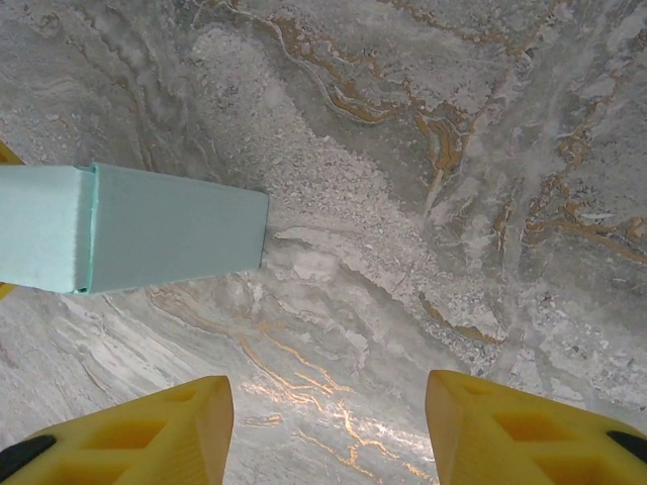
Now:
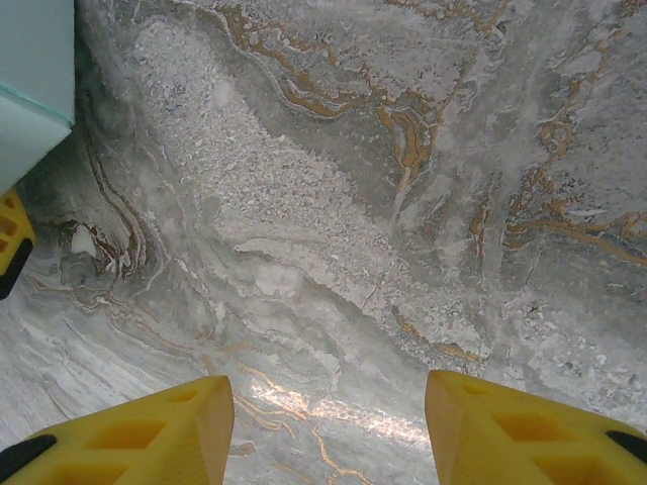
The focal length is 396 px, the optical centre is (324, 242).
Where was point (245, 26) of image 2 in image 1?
[298, 37]
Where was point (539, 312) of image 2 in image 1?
[551, 301]
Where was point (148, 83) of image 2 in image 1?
[202, 82]
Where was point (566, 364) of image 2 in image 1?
[573, 347]
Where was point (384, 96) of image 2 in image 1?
[422, 106]
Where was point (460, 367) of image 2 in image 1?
[478, 348]
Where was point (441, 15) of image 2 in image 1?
[477, 39]
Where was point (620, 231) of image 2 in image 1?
[625, 233]
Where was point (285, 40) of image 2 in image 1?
[335, 52]
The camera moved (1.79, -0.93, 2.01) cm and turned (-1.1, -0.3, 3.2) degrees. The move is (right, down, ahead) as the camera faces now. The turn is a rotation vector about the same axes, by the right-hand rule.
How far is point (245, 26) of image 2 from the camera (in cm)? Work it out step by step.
Same point in image 1: (298, 37)
Lens distortion: small
With the camera's turn undone = (298, 37) rotated by (1.1, 0.3, -3.2) degrees = (288, 29)
Disparity in x = 288 − 245 = 43 px
Pixels from centre = 288 − 324 = -36 px
Depth = (focal length × move right − pixels from centre × move ahead) / disparity = (396 × 1.79 − (-36) × 2.01) / 43 = (708.84 − (-72.36)) / 43 = 781.2 / 43 = 18.2 cm
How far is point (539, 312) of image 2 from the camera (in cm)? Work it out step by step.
Same point in image 1: (551, 301)
Lens distortion: small
With the camera's turn undone = (551, 301) rotated by (1.1, 0.3, -3.2) degrees = (556, 281)
Disparity in y = 281 − 312 = -31 px
Pixels from centre = 281 − 242 = 39 px
Depth = (focal length × move down − pixels from centre × move ahead) / disparity = (396 × (-0.93) − 39 × 2.01) / (-31) = (-368.28 − 78.39) / (-31) = -446.67 / (-31) = 14.4 cm
